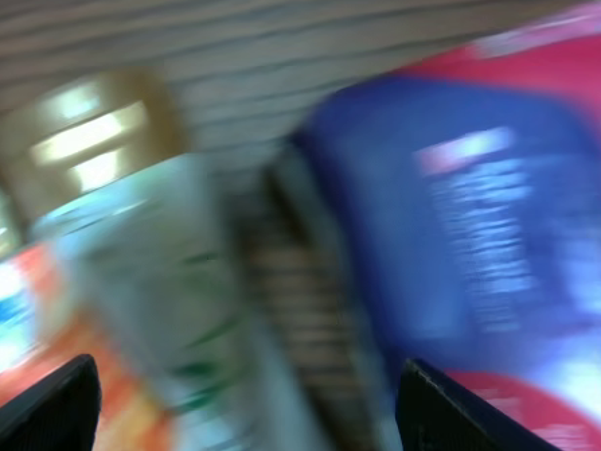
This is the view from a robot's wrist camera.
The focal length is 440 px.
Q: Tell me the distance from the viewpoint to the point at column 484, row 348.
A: 10.7 cm
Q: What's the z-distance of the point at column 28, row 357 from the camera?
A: 10.9 cm
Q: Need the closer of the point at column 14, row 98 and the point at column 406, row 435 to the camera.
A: the point at column 406, row 435
